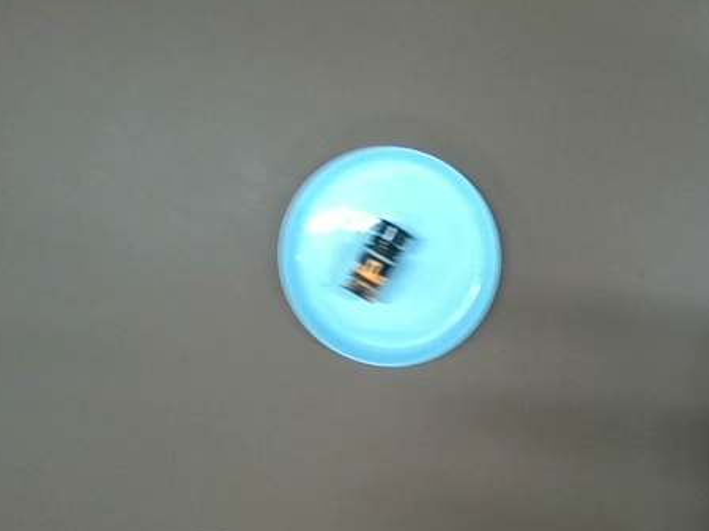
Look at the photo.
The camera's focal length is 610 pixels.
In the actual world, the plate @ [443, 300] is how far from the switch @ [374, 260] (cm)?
7.4
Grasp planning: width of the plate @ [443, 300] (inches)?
7.5
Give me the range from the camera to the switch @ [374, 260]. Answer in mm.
501
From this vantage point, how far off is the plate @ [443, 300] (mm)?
538
